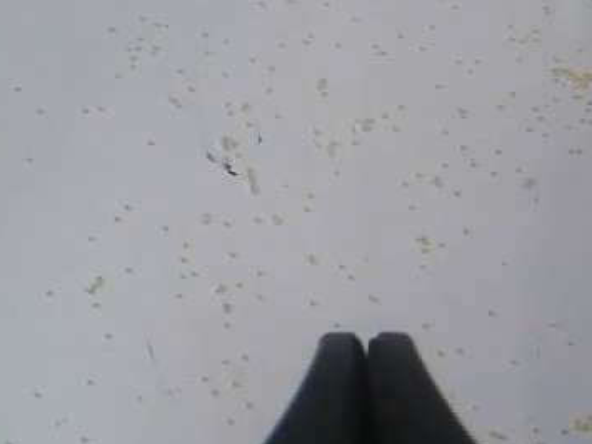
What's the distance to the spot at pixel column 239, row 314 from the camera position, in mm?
About 282mm.
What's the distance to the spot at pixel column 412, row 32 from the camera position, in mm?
About 306mm.
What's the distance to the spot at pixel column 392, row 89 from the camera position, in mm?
About 301mm.
